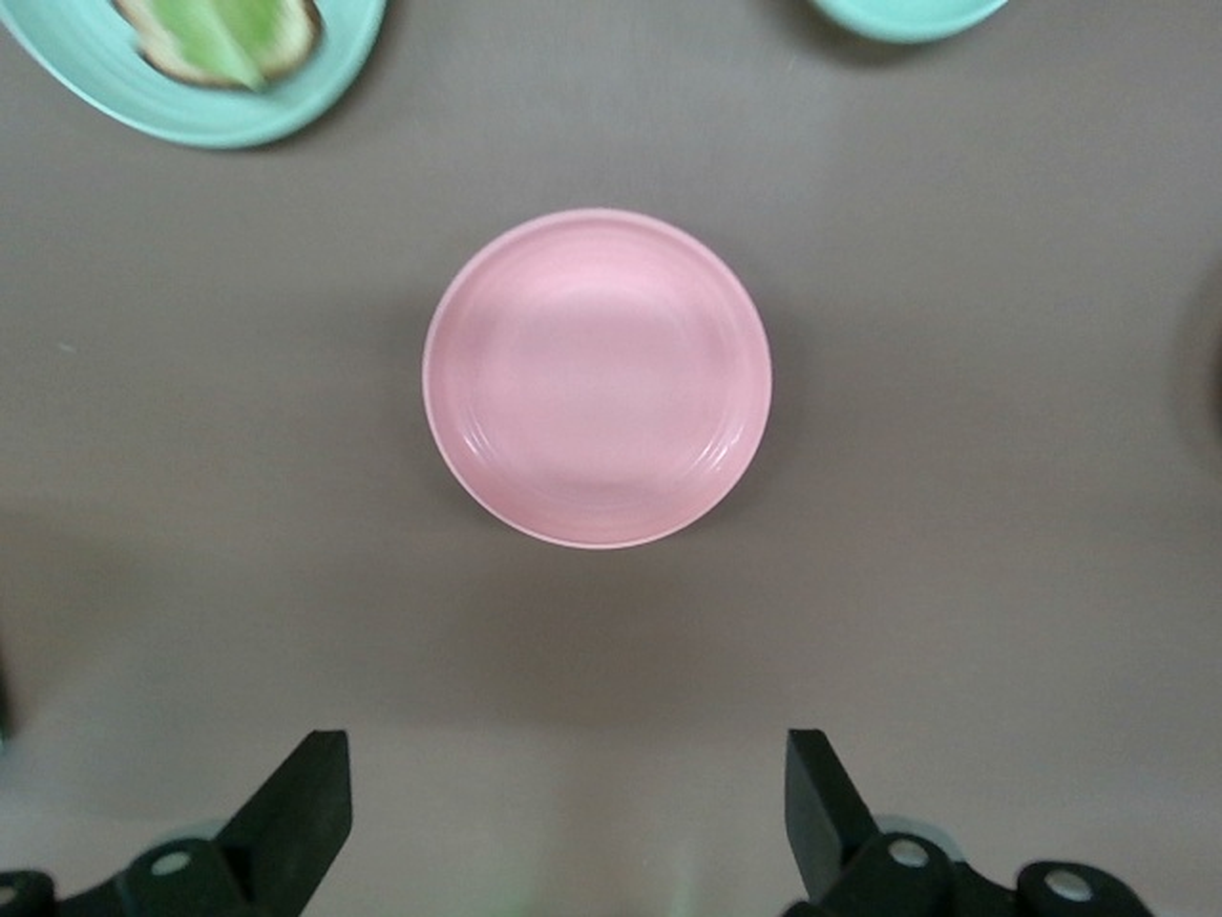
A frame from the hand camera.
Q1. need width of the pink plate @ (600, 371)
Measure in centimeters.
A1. 19.7 cm

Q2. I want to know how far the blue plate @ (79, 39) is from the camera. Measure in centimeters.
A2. 37.3 cm

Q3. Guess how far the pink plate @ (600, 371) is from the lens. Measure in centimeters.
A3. 44.0 cm

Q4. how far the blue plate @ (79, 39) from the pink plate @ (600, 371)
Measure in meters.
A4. 0.315 m

